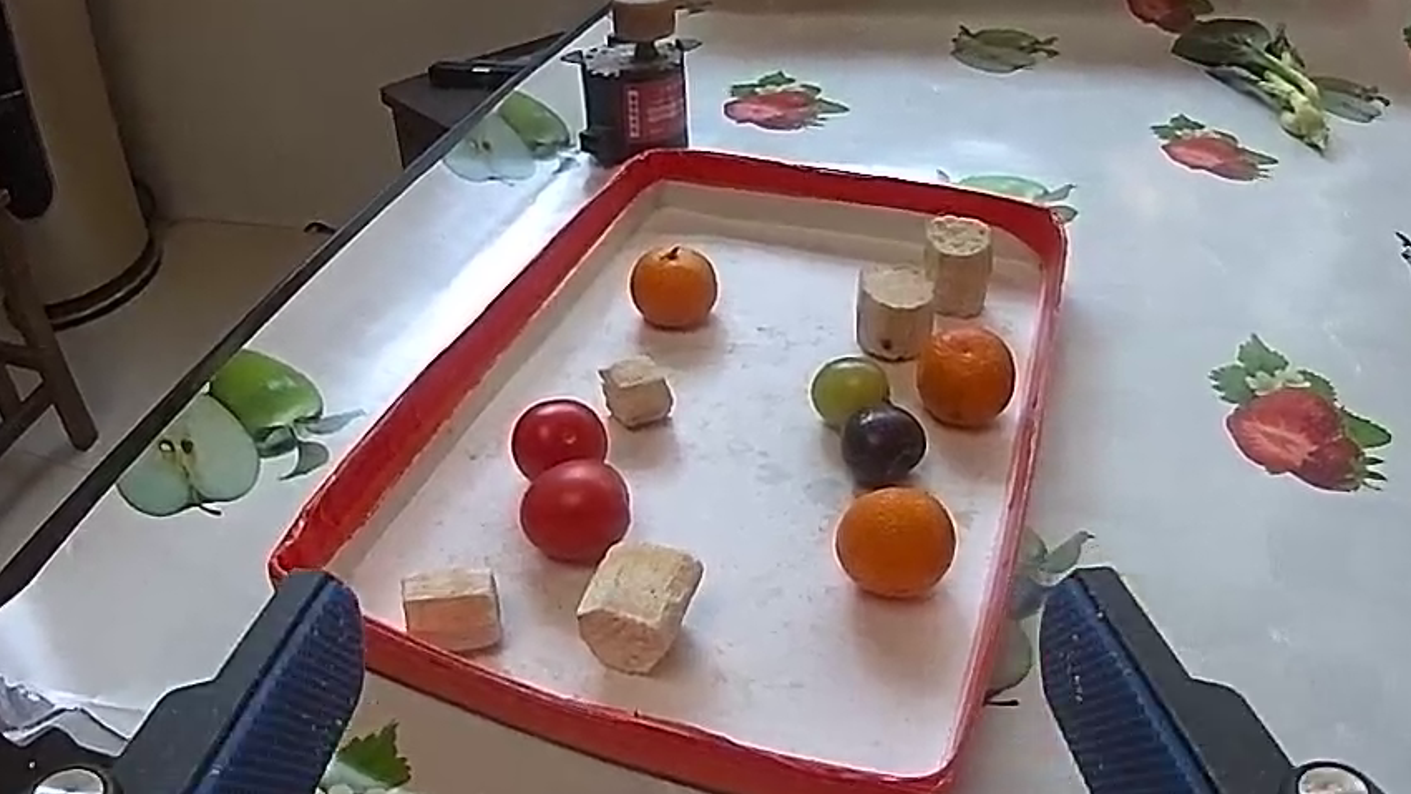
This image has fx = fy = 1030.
Operator: With the photo rotated by two full turns, is the orange at (893,539) to the right or left of the small beige cube at (644,583)?
Robot: right
Operator: Would shifting the small beige cube at (644,583) a little to the left in the picture bring it closer to the orange at (893,539) there?
Robot: no
